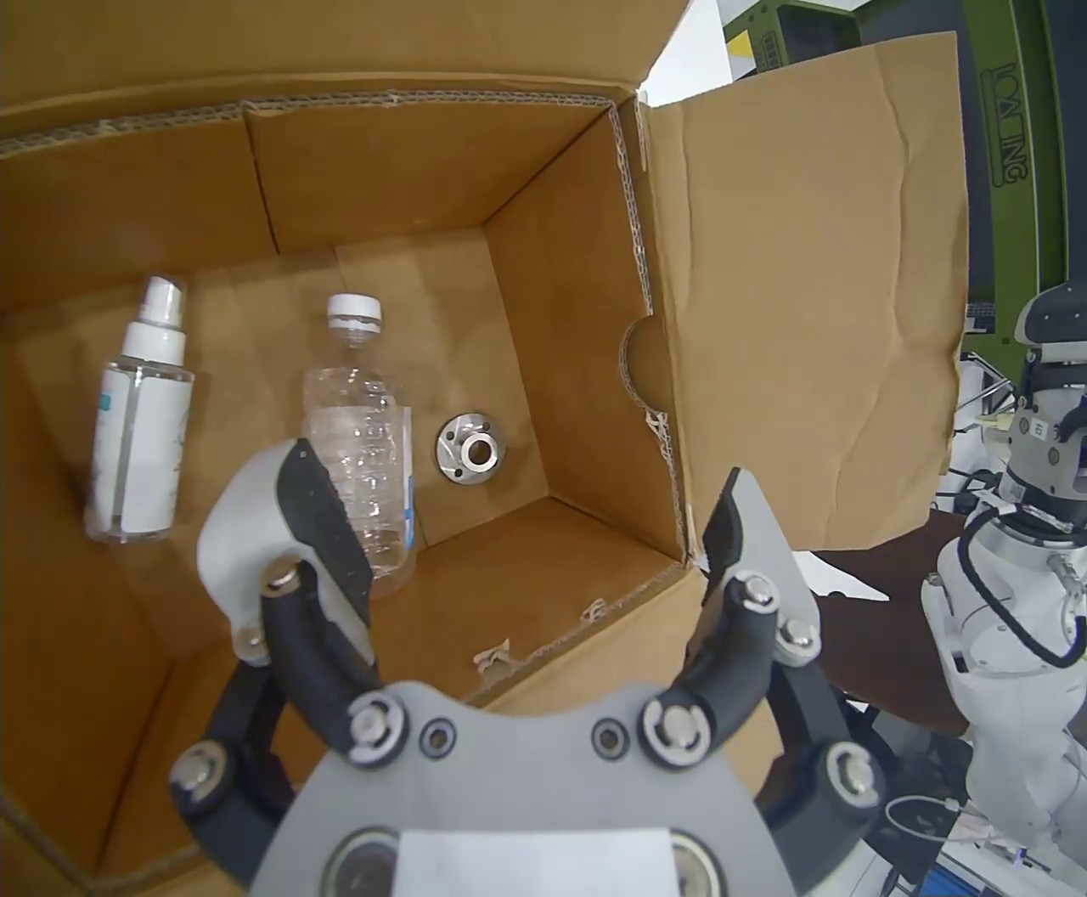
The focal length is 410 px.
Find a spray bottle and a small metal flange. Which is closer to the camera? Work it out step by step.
Spray bottle: pixel (140, 425), depth ≈ 19.5 cm
Small metal flange: pixel (469, 449), depth ≈ 31.8 cm
Compare the depths: 19.5 < 31.8
Closer to the camera: spray bottle
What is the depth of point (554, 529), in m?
0.303
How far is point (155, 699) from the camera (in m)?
0.216
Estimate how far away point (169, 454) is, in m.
0.209
